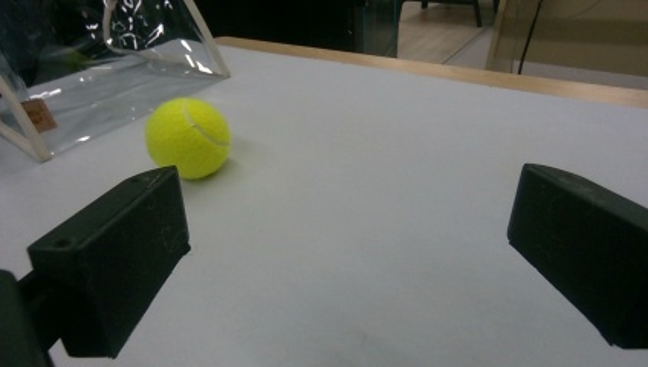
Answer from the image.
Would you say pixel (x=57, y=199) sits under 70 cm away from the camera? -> Yes.
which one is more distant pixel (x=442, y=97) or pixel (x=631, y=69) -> Pixel (x=631, y=69).
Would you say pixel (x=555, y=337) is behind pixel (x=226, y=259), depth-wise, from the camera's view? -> No.
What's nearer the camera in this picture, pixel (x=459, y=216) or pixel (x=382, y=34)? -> Pixel (x=459, y=216).
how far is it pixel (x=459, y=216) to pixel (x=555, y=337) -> Approx. 8.7 cm.
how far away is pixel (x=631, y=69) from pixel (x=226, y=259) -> Approx. 158.3 cm.
